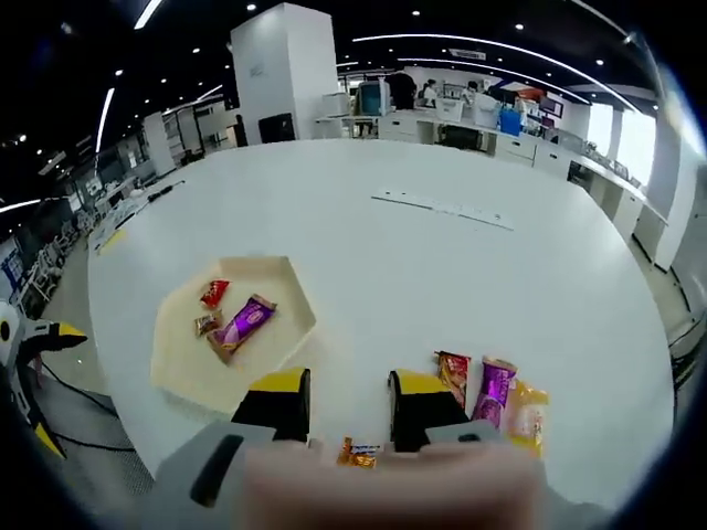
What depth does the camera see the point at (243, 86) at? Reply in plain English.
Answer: The point at (243, 86) lies at roughly 224.2 centimetres from the camera.
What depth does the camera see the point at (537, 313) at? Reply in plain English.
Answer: The point at (537, 313) lies at roughly 21.2 centimetres from the camera.
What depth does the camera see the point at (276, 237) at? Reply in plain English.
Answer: The point at (276, 237) lies at roughly 37.4 centimetres from the camera.
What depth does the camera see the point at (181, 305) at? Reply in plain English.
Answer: The point at (181, 305) lies at roughly 25.0 centimetres from the camera.
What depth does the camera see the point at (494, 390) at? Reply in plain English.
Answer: The point at (494, 390) lies at roughly 14.8 centimetres from the camera.
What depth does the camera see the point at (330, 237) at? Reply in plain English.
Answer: The point at (330, 237) lies at roughly 35.9 centimetres from the camera.
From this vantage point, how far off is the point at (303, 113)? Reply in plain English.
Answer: Seen from the camera, the point at (303, 113) lies at a depth of 238.0 centimetres.
